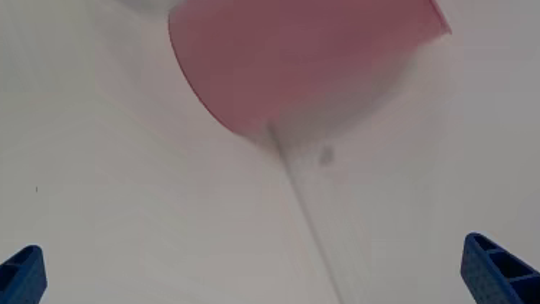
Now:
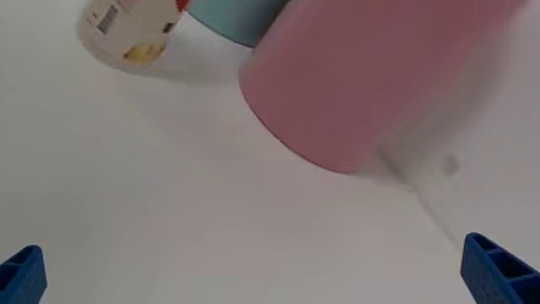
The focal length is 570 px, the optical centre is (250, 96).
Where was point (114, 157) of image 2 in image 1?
[42, 44]
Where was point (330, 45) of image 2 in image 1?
[264, 14]
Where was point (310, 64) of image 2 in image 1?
[241, 25]
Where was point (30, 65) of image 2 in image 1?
out of view
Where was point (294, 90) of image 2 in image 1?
[218, 44]
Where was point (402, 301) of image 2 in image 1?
[253, 256]
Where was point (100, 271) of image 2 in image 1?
[6, 139]
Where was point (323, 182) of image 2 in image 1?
[216, 134]
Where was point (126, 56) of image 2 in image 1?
out of view
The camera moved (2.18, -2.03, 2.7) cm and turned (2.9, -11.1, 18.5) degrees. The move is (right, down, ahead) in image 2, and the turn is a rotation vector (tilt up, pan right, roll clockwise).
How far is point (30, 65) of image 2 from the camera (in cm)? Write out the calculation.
In image 1: out of view, so can't triangulate
Estimated depth ≈ 36.8 cm
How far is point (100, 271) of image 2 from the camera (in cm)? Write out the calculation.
In image 1: (6, 139)
Lens distortion: small
With the camera's turn undone = (6, 139) rotated by (-2.9, 11.1, -18.5) degrees = (154, 219)
Parallax in x = 154 - 100 = 54 px
Pixels from centre = 154 - 250 = -96 px
Depth = (focal length * move right - pixels from centre * move ahead) / parallax = (570 * 2.18 - (-96) * 2.7) / 54 = (1242.6 - (-259.2)) / 54 = 1501.8 / 54 = 27.8 cm
